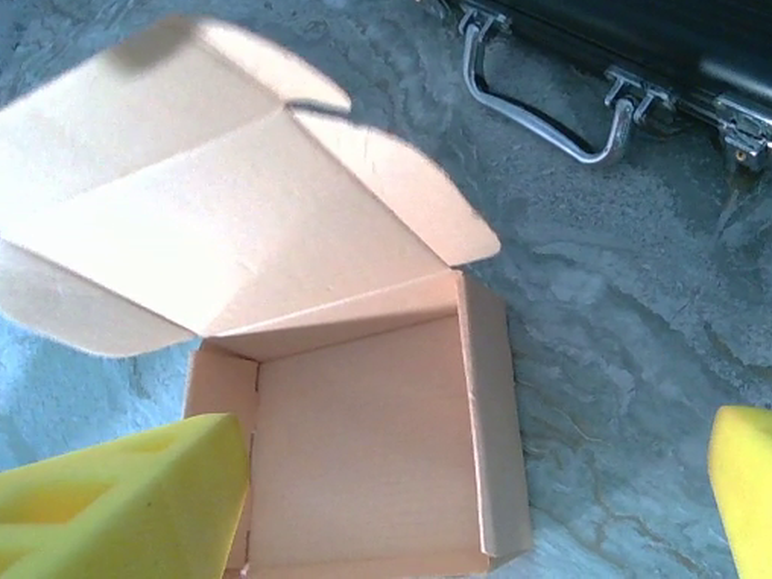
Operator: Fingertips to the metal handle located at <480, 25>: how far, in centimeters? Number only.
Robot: 24.1
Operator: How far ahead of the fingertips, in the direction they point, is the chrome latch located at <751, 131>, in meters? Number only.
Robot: 0.133
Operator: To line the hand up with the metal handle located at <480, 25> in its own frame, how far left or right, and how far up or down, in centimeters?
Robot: right: 0.5, up: 3.1
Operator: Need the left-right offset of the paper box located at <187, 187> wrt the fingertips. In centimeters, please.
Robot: left: 9.6
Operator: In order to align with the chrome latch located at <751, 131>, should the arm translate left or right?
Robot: right
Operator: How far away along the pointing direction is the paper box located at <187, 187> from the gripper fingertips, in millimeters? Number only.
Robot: 114
